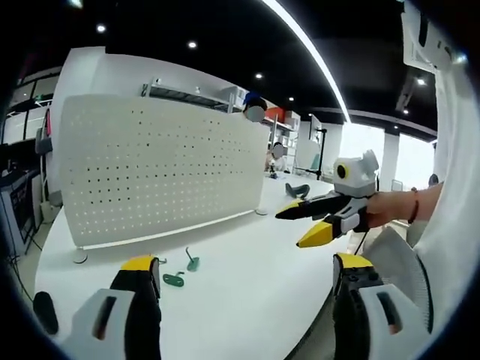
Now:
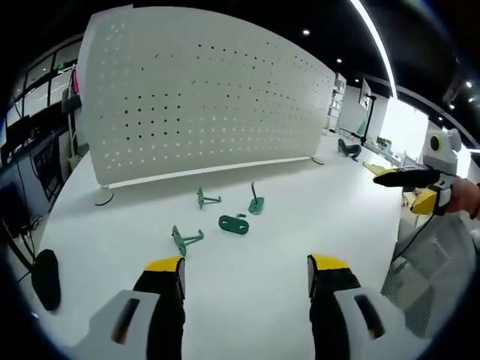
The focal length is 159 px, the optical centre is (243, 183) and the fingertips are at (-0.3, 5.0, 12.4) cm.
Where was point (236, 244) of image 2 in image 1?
[176, 297]
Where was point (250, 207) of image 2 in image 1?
[188, 266]
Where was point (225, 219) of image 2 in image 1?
[166, 276]
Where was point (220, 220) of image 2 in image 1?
[163, 277]
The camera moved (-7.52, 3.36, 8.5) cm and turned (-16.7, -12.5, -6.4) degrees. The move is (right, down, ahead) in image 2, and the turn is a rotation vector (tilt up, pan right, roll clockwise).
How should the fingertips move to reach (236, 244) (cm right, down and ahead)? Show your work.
Match in image 1: (176, 297)
Lens distortion: too large to triangulate
Estimated depth ≈ 21.2 cm
Right of the camera ≈ -1.0 cm
Down from the camera ≈ 8.5 cm
From the fingertips = (right, down, depth) - fingertips = (-1.0, 8.5, 21.2) - (-0.3, 5.0, 12.4) = (-0.7, 3.5, 8.8) cm
Would closing now pinch that exact spot? no
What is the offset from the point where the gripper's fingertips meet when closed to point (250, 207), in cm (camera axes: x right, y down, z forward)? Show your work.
Match in image 1: (188, 266)
Lens distortion: too large to triangulate
Estimated depth ≈ 28.2 cm
Right of the camera = (x - centre x) * depth / focal length = (250 - 243) * 28.2 / 159 = 1.2 cm
Down from the camera = (y - centre y) * depth / focal length = (207 - 183) * 28.2 / 159 = 4.3 cm
From the fingertips = (right, down, depth) - fingertips = (1.2, 4.3, 28.2) - (-0.3, 5.0, 12.4) = (1.5, -0.7, 15.8) cm
Would closing now pinch that exact spot? no
